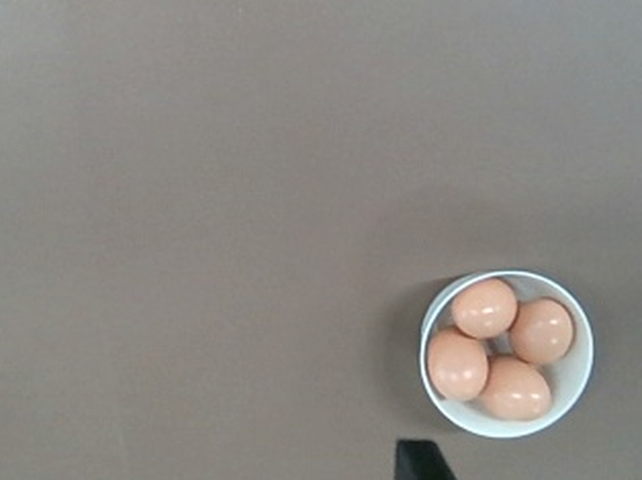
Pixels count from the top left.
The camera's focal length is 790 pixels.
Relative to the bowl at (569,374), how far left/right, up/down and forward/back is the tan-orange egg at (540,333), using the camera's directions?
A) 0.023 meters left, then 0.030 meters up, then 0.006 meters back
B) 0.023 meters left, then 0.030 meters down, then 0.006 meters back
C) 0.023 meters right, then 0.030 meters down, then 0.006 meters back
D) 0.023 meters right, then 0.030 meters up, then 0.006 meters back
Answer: A
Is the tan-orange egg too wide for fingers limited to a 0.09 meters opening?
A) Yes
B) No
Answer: B
